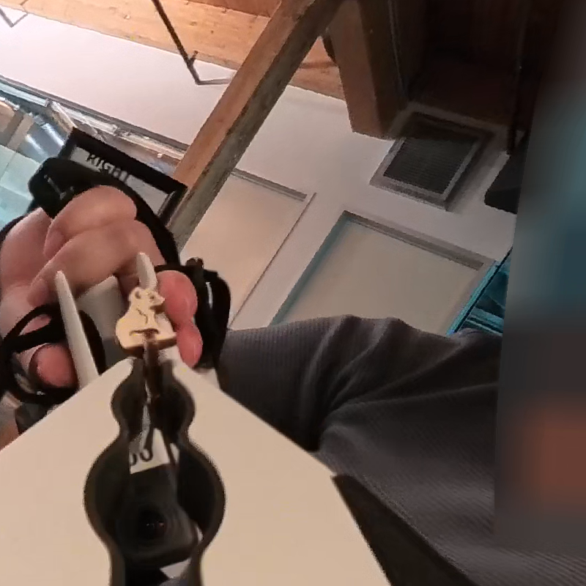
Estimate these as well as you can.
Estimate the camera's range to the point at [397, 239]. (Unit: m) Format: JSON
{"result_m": 4.09}
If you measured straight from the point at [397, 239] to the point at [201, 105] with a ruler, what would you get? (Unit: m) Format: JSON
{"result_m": 1.81}
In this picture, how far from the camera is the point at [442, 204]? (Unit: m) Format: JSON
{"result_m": 4.07}
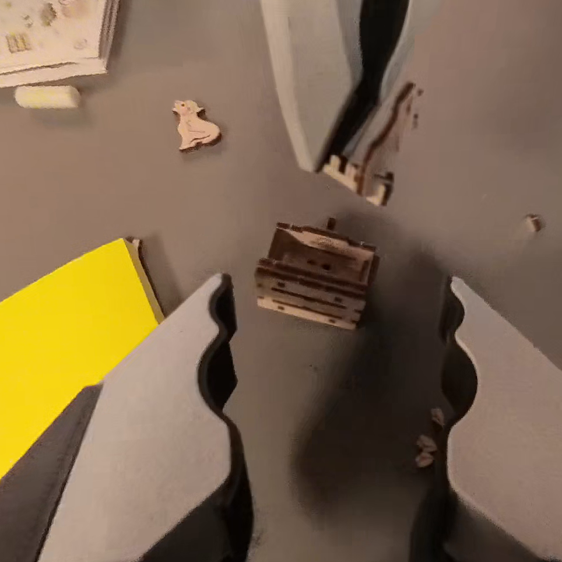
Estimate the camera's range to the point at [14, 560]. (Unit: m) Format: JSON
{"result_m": 0.06}
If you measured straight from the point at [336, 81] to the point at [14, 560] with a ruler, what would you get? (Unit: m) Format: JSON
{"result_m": 0.10}
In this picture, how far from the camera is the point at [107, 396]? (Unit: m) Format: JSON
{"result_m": 0.09}
